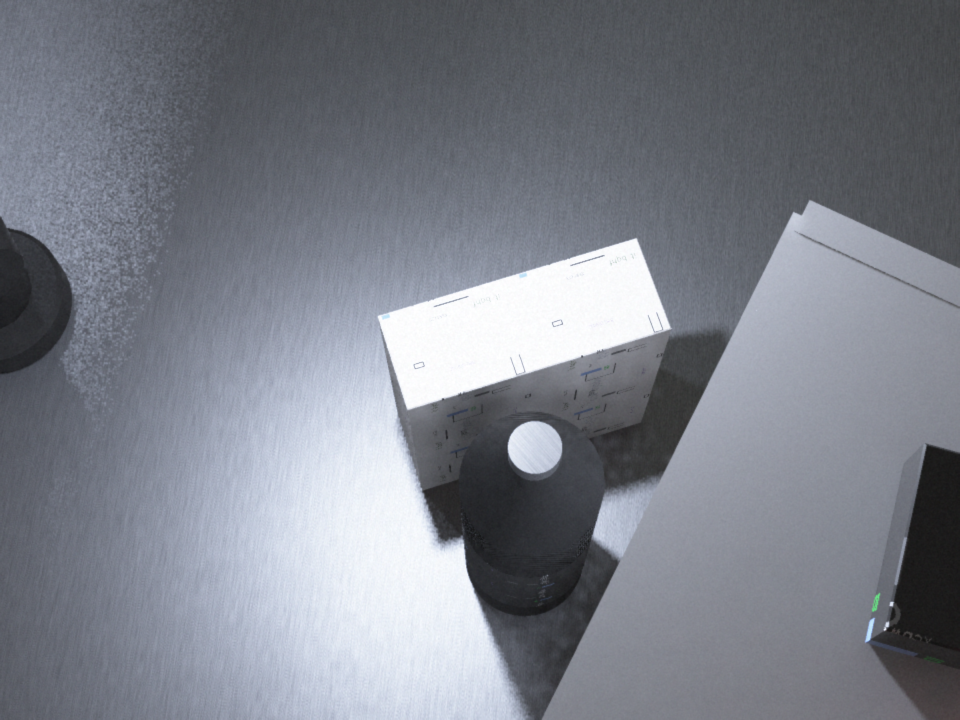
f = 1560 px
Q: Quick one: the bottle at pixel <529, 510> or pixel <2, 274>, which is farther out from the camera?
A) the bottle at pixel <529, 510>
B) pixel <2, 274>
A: B)
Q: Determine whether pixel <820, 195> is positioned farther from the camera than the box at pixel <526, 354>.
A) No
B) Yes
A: B)
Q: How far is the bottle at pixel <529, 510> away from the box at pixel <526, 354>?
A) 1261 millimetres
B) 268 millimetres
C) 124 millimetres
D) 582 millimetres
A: C)
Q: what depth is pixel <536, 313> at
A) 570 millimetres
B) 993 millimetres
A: B)
